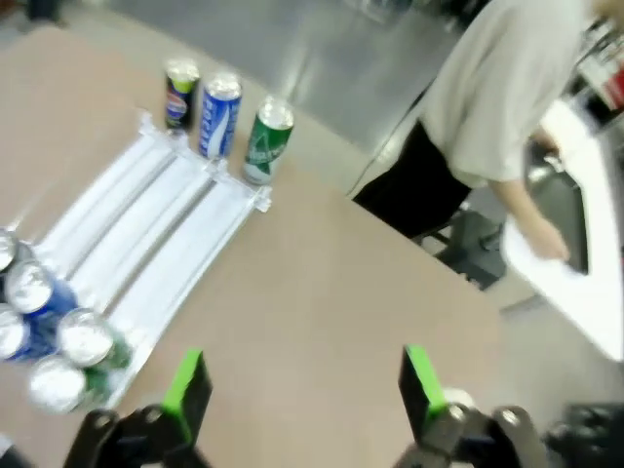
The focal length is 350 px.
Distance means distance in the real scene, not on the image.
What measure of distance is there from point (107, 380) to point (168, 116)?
382 mm

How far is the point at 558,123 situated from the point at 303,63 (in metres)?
1.561

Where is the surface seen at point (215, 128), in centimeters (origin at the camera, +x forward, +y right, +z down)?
(46.0, -13.5, -15.7)

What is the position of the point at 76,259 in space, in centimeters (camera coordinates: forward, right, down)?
(39.3, -31.1, 2.3)

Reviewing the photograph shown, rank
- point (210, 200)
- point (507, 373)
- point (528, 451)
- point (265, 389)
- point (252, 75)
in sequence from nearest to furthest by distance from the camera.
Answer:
1. point (528, 451)
2. point (265, 389)
3. point (210, 200)
4. point (507, 373)
5. point (252, 75)

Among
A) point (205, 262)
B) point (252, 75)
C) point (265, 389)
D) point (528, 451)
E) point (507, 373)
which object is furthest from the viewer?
point (252, 75)

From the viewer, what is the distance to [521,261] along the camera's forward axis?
68.5cm

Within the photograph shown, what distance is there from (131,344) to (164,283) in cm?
9.0

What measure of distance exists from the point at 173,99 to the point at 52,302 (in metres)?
0.329

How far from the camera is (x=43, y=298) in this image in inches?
9.83

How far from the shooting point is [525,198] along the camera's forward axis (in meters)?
0.674

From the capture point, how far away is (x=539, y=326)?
74.08 inches

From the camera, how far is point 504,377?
163.3 centimetres

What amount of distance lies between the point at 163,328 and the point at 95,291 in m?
0.103

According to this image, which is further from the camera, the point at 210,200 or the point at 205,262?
the point at 210,200

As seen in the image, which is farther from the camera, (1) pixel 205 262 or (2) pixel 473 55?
(2) pixel 473 55

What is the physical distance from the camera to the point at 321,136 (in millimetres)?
1851

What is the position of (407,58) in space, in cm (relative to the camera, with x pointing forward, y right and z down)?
(253.5, 75.3, -148.7)

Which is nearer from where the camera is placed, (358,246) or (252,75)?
(358,246)

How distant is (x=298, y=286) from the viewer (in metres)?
0.488

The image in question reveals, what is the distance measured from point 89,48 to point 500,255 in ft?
5.083

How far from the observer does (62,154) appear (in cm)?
44.4

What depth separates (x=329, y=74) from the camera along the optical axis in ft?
6.892
